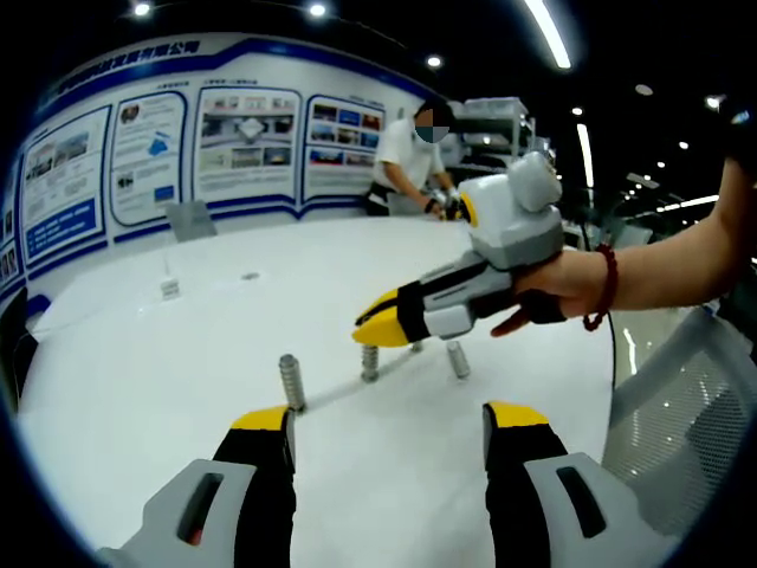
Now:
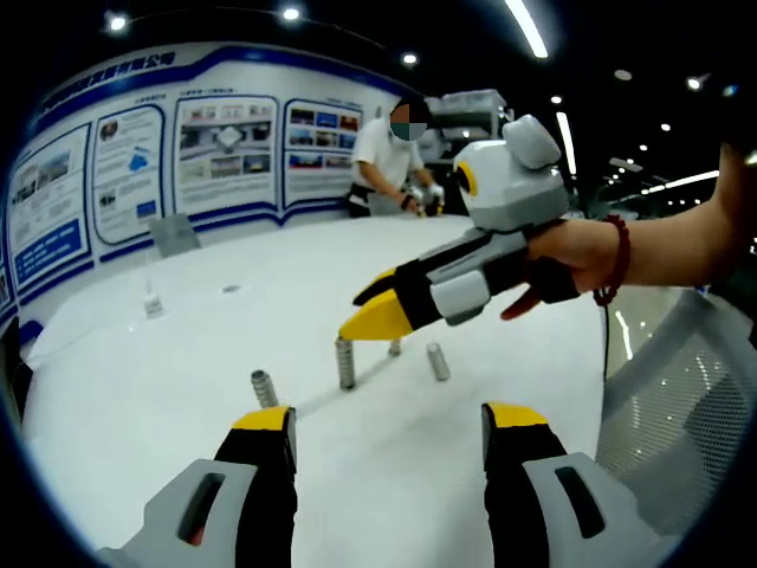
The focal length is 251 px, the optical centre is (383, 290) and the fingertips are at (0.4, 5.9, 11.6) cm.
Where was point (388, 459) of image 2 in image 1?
[397, 454]
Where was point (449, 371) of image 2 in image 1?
[469, 368]
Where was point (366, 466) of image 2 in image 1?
[374, 460]
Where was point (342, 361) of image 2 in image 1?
[365, 352]
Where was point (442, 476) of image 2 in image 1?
[450, 470]
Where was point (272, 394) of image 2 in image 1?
[298, 380]
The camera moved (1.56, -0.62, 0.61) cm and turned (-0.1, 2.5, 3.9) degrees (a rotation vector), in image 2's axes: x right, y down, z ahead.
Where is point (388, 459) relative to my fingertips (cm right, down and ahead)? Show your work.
Match in image 1: (397, 454)
Lens distortion: too large to triangulate
Depth ≈ 15.9 cm
Right of the camera ≈ 0.4 cm
Down from the camera ≈ 12.8 cm
From the fingertips = (right, down, depth) - fingertips = (0.4, 12.8, 15.9) - (0.4, 5.9, 11.6) = (0.0, 6.9, 4.3) cm
Between the fingers? no
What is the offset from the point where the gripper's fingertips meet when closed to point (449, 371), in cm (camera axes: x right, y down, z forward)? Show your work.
Match in image 1: (469, 368)
Lens distortion: too large to triangulate
Depth ≈ 25.4 cm
Right of the camera ≈ 7.0 cm
Down from the camera ≈ 8.7 cm
From the fingertips = (right, down, depth) - fingertips = (7.0, 8.7, 25.4) - (0.4, 5.9, 11.6) = (6.6, 2.8, 13.8) cm
Between the fingers? no
